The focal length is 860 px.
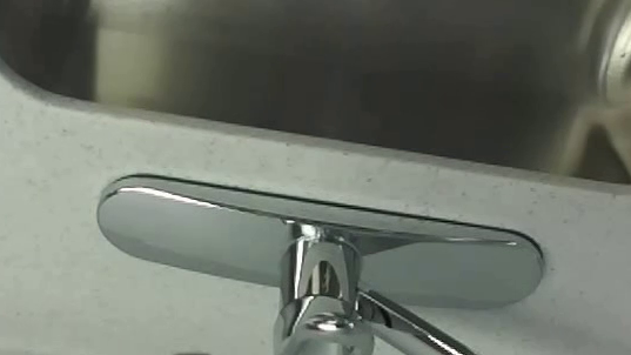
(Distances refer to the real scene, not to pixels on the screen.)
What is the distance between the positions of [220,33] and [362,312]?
22.0 cm

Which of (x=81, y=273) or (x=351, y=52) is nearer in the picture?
(x=81, y=273)

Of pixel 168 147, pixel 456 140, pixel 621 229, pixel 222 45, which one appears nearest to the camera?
pixel 168 147

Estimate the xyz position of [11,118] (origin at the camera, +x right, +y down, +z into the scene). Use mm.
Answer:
(-157, -30, 443)

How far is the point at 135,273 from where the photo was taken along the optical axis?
1.689ft

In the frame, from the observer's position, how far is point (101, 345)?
55.8 cm

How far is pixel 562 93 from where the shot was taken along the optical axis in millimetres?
577

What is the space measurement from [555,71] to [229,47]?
0.212 m

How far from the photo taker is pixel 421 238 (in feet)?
1.580

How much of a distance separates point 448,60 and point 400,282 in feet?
0.538

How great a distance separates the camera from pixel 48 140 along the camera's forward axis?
45.3 centimetres

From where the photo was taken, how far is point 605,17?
56.2cm

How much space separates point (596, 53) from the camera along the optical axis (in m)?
0.568

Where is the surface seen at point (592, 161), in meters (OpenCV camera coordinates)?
(0.164, -0.008, 0.525)

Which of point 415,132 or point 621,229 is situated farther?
point 415,132

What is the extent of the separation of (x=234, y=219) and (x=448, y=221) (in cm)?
11.9

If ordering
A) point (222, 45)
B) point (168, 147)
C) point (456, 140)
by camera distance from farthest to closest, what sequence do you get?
point (222, 45) > point (456, 140) > point (168, 147)

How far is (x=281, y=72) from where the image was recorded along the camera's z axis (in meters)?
0.563

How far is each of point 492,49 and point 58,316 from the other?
0.332 m

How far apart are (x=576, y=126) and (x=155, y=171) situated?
271mm

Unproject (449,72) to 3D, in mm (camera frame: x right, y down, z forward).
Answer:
(87, -68, 585)

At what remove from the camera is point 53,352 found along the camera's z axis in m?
0.561
